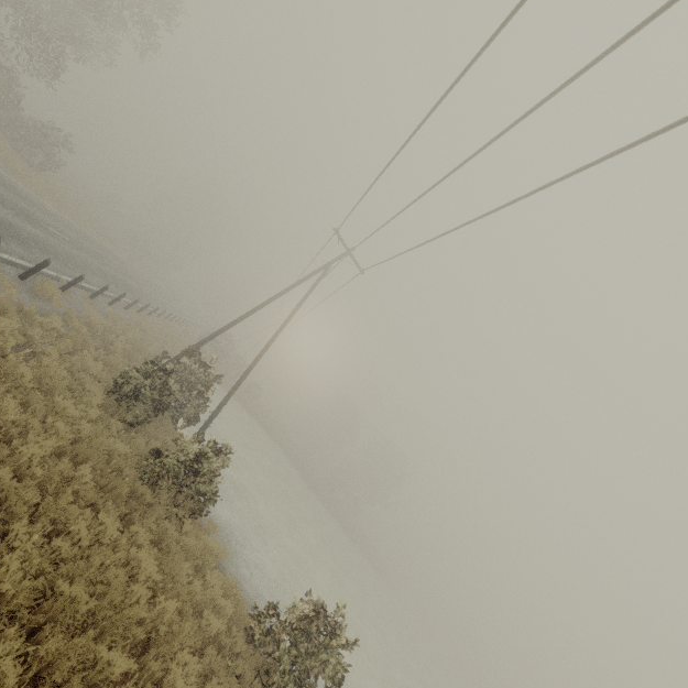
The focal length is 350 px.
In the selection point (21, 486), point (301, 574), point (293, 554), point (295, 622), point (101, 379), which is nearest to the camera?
point (21, 486)

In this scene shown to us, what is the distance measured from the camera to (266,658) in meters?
8.29

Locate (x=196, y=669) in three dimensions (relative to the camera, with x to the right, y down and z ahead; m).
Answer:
(-2.62, 5.77, 6.24)

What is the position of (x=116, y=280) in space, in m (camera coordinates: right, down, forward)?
(-15.47, -4.33, 23.75)

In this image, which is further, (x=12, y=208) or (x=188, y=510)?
(x=12, y=208)

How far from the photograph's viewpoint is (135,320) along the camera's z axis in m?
21.2

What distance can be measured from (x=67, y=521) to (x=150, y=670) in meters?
2.81

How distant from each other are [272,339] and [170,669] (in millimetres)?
13492

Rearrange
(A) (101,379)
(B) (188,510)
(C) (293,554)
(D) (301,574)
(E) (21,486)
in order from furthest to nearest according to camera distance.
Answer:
(C) (293,554)
(D) (301,574)
(A) (101,379)
(B) (188,510)
(E) (21,486)

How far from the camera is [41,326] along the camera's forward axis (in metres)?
10.3

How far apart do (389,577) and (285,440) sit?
1093 inches

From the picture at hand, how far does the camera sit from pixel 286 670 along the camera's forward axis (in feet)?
22.3

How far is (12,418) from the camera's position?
6448 millimetres

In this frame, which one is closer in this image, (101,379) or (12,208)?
(101,379)

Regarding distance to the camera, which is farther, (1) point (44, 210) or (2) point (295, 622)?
(1) point (44, 210)

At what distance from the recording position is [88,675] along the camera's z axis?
4.97m

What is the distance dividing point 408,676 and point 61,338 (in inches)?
1166

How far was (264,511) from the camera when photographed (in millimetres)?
19957

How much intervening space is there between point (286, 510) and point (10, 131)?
32.4m

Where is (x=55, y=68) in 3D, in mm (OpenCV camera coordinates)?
(-15728, -14982, 19047)
